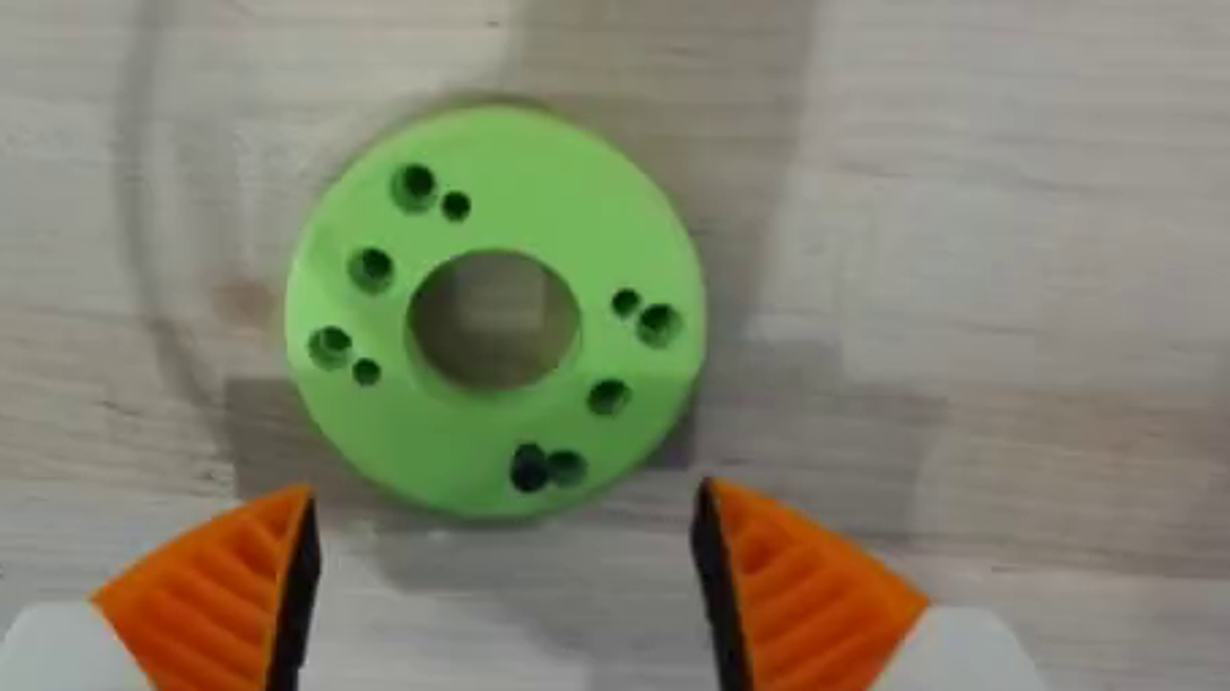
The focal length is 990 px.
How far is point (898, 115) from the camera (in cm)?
20.7
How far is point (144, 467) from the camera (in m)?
0.246
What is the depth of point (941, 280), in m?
0.221
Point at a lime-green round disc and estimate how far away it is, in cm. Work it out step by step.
Pixel: (491, 177)
Endpoints: (348, 169), (641, 462)
Apparent span = sqrt((641 - 348)**2 + (462 - 169)**2) = 414 px
Physical span ~ 8.8 cm
Depth = focal length * physical span / apparent span = 990 * 8.8 / 414 = 21.0 cm
